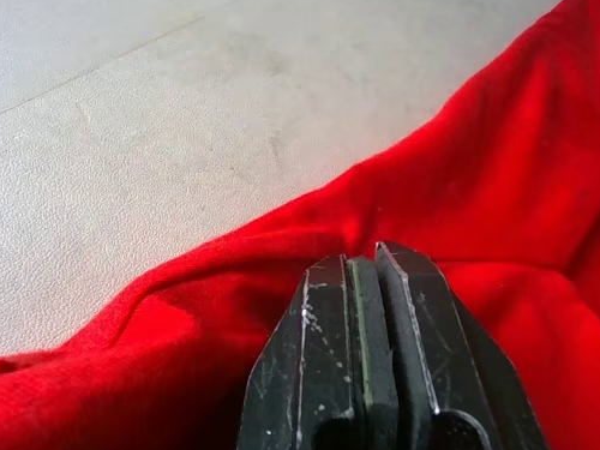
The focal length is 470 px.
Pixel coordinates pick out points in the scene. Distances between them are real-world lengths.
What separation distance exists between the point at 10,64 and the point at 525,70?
17.9 centimetres

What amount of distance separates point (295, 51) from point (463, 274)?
107 mm

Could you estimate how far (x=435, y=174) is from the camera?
129 millimetres

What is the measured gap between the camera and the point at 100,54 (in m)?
0.15

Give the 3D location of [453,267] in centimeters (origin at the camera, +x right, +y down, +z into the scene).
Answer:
(3.7, 1.0, 11.3)

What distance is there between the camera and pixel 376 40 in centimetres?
19.4

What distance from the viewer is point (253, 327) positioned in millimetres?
82

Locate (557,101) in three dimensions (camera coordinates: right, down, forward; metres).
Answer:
(0.097, -0.046, 0.172)

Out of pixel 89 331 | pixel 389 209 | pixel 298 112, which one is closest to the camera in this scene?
pixel 89 331

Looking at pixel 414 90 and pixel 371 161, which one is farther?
pixel 414 90

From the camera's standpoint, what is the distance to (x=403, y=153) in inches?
5.25

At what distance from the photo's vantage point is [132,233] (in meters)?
0.11

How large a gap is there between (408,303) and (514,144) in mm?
102

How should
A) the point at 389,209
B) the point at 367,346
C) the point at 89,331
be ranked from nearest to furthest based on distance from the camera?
the point at 367,346 < the point at 89,331 < the point at 389,209

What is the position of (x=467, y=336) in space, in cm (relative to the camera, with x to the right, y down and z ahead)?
(2.3, 1.6, 6.4)

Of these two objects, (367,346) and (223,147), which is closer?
(367,346)

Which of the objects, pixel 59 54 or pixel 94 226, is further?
pixel 59 54

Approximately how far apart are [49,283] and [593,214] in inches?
5.79

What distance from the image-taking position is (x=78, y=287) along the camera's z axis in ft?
0.32

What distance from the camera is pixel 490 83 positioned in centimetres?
17.1

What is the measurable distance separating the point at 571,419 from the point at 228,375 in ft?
0.23

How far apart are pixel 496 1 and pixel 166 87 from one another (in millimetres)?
203

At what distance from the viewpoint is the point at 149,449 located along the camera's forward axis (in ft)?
0.20
